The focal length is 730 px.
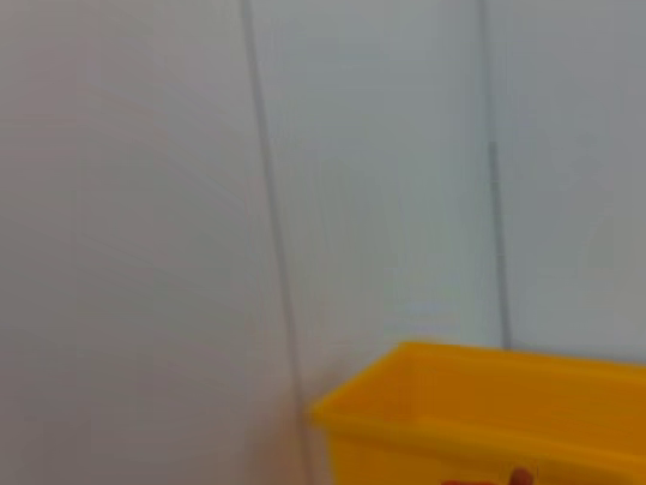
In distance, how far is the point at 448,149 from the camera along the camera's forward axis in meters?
0.793

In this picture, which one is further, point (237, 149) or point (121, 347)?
point (237, 149)

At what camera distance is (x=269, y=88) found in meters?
0.532

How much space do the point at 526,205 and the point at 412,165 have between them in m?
0.156

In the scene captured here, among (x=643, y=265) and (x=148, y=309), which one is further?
(x=643, y=265)

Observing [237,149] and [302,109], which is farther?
[302,109]

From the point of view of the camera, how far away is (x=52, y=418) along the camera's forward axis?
359 mm

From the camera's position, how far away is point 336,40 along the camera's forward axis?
616 millimetres

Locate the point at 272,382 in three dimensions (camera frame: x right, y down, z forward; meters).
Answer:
(-0.036, 0.099, 0.517)

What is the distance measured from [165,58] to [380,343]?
0.326 meters

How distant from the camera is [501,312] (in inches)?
33.05

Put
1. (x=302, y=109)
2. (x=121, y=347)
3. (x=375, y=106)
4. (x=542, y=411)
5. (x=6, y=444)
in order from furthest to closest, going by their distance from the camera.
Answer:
(x=375, y=106) → (x=302, y=109) → (x=542, y=411) → (x=121, y=347) → (x=6, y=444)

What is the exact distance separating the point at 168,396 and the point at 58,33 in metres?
0.210

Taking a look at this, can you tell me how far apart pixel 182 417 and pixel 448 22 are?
0.548m

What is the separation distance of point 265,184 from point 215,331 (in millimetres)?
116

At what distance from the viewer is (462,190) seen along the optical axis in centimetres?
81.8

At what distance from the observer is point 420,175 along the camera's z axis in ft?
2.402

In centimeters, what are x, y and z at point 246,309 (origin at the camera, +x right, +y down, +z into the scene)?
(-5.2, 4.5, 49.5)

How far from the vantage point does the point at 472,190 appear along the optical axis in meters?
0.827

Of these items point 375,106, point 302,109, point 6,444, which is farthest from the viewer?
point 375,106

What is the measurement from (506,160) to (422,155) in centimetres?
11.4

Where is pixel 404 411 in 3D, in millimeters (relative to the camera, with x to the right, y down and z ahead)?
(61, 126, 548)

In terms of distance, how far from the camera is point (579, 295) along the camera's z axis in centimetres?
79.1
